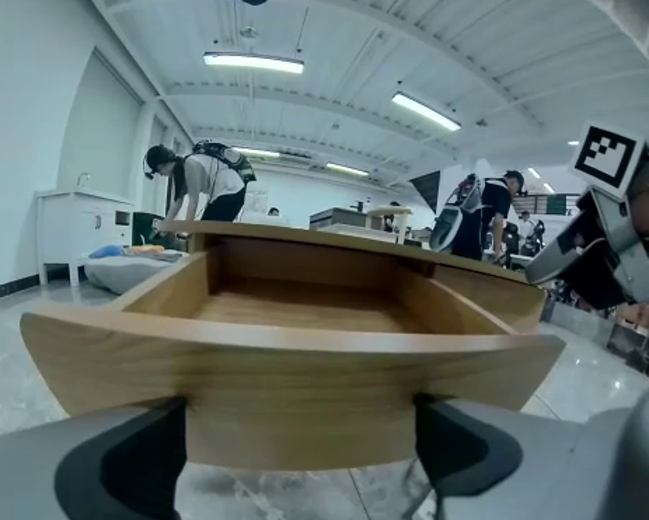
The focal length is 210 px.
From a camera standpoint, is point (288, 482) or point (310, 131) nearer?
point (288, 482)

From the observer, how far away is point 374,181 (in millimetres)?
6212

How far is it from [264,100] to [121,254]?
3.15 meters

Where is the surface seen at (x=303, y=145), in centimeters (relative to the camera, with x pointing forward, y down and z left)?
(486.7, -275.9, 45.8)

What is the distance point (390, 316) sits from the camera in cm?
31.2

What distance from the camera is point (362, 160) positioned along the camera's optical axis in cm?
534.2

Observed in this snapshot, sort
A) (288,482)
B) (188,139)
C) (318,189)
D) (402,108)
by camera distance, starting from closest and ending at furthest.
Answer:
(288,482) → (402,108) → (188,139) → (318,189)

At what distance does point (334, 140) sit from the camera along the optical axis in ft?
15.67

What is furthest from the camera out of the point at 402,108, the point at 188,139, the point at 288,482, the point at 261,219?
the point at 188,139

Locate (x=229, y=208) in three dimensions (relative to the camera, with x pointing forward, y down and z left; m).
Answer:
(1.635, -0.442, 0.765)

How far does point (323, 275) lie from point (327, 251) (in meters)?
0.05

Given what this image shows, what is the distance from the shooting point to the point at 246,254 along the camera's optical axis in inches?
14.05

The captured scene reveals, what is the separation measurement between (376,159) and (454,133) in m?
2.22

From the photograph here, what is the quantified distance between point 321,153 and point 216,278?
5414 mm

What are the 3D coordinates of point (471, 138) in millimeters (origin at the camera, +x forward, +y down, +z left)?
(3403, -2341, -2732)

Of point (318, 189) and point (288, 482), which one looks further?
point (318, 189)

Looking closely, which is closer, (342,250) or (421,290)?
(421,290)

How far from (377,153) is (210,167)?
15.225ft

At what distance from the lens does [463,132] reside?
334.3 cm

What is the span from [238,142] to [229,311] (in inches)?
217.62

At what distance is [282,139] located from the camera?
472.9 cm

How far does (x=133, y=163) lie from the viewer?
8.173ft

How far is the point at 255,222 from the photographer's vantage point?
47.9 centimetres
